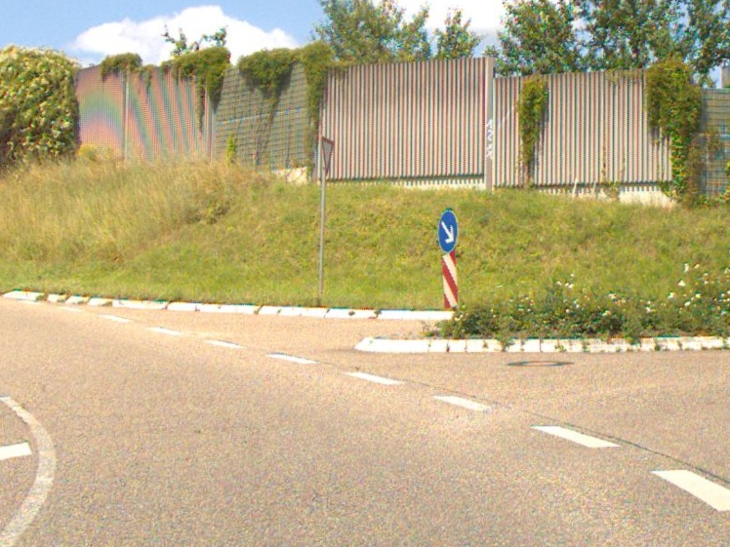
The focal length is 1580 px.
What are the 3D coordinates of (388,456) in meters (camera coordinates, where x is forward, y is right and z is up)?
(11.09, 0.17, -1.23)

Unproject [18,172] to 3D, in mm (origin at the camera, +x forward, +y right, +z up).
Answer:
(51911, -11204, 3133)

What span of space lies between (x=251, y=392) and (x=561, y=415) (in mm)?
3971

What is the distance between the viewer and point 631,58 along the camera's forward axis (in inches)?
1736

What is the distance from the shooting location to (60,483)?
403 inches

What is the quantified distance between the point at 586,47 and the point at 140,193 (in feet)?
42.2

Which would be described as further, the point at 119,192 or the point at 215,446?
the point at 119,192

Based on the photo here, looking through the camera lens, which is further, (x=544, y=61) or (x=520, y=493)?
(x=544, y=61)

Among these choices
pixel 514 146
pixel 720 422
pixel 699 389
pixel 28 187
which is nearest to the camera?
pixel 720 422

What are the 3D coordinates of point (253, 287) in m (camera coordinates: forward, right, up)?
(34.79, -2.42, -0.28)

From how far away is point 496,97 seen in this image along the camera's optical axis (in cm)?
4013

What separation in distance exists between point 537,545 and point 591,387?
28.8 feet

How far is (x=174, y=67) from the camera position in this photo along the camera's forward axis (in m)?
48.0

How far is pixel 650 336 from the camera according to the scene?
21621 mm

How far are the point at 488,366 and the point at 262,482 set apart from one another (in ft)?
31.2

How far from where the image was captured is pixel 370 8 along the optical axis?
50507 mm

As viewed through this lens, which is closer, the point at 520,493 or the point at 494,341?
the point at 520,493

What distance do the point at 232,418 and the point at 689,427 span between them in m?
4.13

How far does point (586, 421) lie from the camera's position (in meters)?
13.6

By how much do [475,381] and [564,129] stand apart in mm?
22426

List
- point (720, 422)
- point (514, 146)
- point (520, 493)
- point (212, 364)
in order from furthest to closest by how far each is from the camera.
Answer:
point (514, 146)
point (212, 364)
point (720, 422)
point (520, 493)

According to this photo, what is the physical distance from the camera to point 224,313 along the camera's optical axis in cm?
3041

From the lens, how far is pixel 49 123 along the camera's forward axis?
52.1 metres
